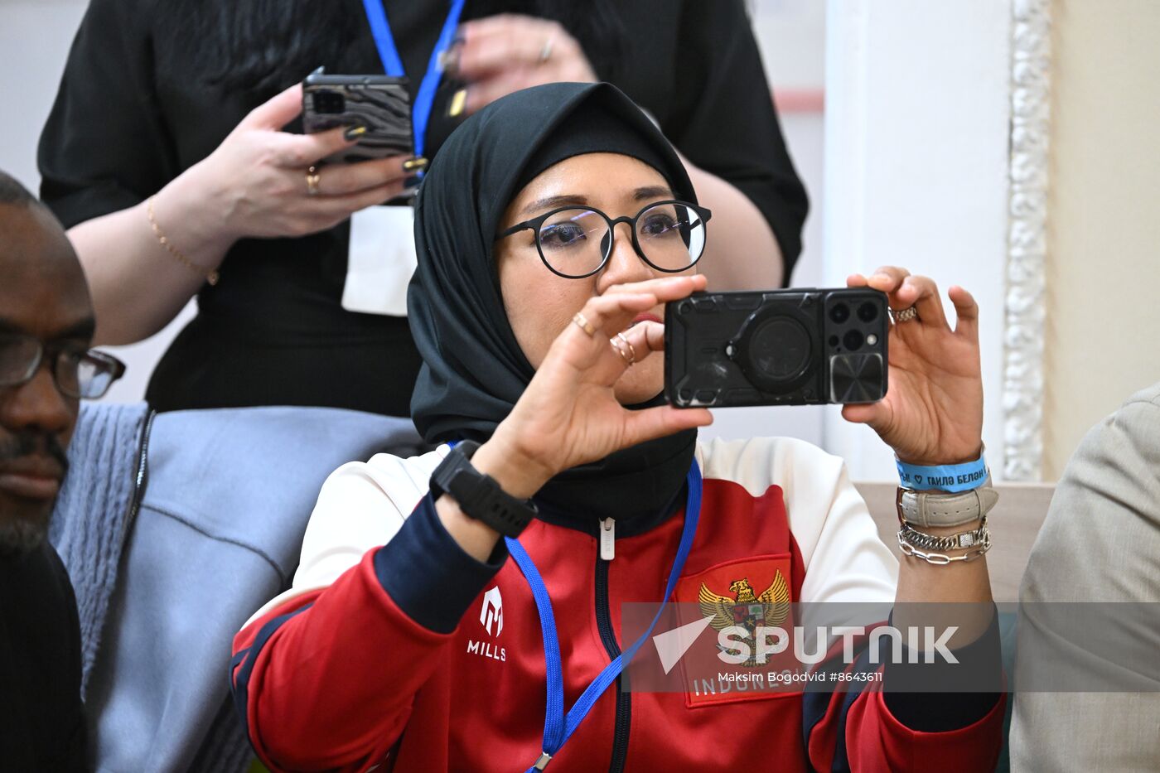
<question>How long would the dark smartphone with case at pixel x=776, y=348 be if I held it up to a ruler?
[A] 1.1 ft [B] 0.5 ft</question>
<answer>B</answer>
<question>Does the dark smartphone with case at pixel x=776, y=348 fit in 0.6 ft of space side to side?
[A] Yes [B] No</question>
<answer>A</answer>
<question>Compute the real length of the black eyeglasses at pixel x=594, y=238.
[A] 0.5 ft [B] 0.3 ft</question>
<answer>A</answer>
